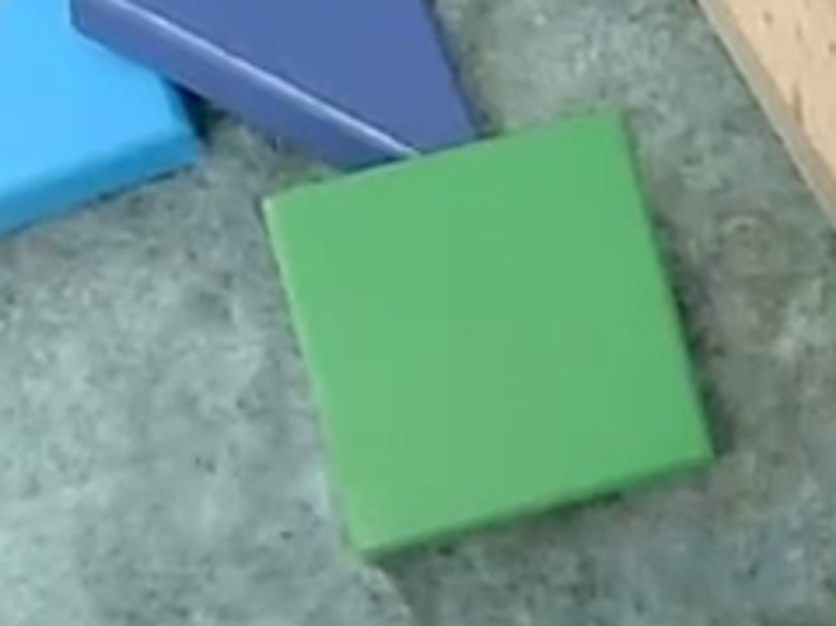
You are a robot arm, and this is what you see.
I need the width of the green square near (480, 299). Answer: 3.0 cm
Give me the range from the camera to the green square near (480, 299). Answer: 13.1 cm
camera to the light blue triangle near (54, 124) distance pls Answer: 14.7 cm
